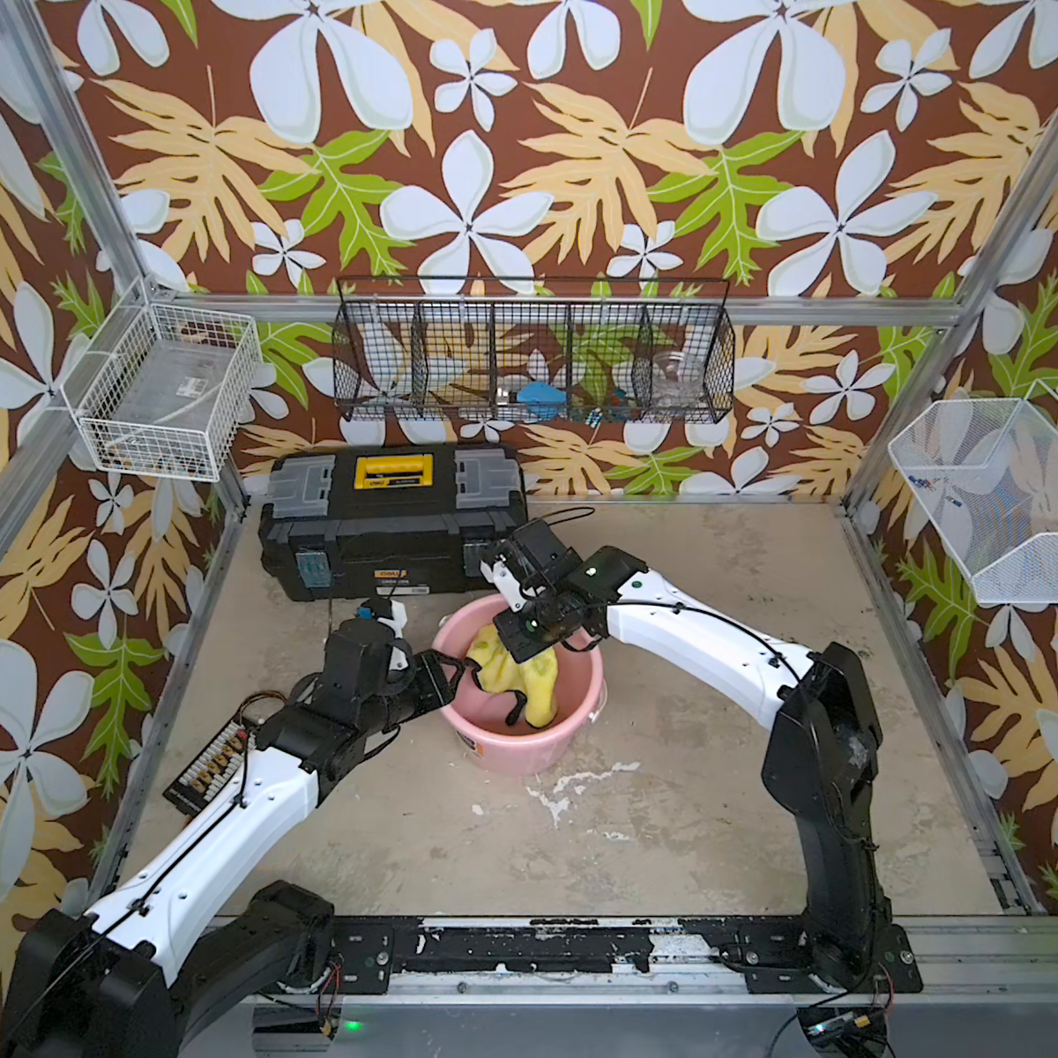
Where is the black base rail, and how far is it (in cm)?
(349, 956), 75.2 cm
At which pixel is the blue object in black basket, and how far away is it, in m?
(544, 398), 0.963 m
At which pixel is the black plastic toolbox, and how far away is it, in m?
(378, 517), 0.966 m
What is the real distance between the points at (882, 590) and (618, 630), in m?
0.782
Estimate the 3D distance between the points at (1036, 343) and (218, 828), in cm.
108.3
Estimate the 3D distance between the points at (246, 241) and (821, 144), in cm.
76.0
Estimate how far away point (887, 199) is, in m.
0.855
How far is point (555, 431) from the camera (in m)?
1.153
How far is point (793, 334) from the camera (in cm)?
100.6
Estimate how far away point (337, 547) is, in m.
0.964
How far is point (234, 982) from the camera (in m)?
0.548
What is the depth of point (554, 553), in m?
0.689
